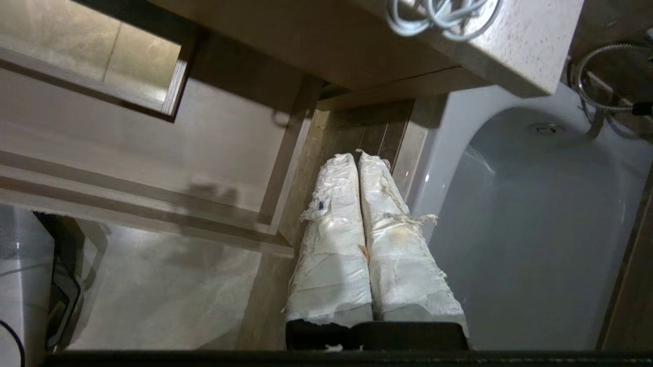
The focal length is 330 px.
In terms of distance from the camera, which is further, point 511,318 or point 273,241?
point 511,318

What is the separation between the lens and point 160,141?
671 millimetres

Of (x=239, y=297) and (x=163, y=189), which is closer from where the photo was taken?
(x=163, y=189)

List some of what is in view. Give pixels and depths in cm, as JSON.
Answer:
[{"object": "bathtub", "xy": [536, 213], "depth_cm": 92.3}]

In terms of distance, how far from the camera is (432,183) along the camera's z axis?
554mm

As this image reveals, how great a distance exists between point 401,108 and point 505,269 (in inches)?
27.09

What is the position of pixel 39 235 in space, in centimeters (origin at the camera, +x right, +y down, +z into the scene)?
(-59.2, 9.8, 66.3)

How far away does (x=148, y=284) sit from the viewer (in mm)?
961

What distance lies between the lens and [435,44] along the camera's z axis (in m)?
0.268

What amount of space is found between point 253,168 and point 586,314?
88.2 centimetres

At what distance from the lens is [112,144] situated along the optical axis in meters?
0.639

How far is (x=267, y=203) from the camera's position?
0.733m

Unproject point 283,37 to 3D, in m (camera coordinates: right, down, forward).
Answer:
(-0.055, -0.189, 0.407)

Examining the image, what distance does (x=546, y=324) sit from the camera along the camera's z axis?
0.853 m

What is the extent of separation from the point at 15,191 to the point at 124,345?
65.6 cm

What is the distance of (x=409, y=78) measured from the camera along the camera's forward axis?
439 mm

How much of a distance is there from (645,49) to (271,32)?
25.25 inches

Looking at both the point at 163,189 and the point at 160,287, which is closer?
the point at 163,189
